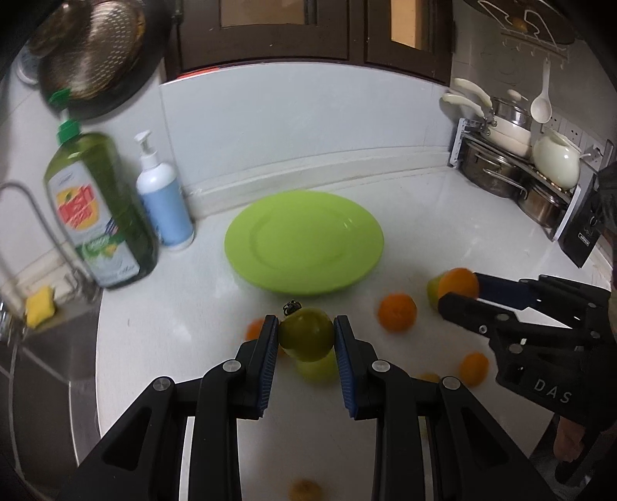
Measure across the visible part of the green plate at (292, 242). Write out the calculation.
True size ≈ 21.5 cm
Opposite edges: (225, 242), (383, 242)
Size in the image = 383 - 225 = 158 px
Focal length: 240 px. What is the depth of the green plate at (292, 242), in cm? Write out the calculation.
Depth = focal length × true size / size in the image = 240 × 21.5 / 158 = 32.7 cm
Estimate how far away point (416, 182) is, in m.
0.492
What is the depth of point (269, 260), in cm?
30.4
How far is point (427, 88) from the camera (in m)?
0.407
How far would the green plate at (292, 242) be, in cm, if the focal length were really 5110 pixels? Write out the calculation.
Depth = focal length × true size / size in the image = 5110 × 21.5 / 158 = 695.3 cm
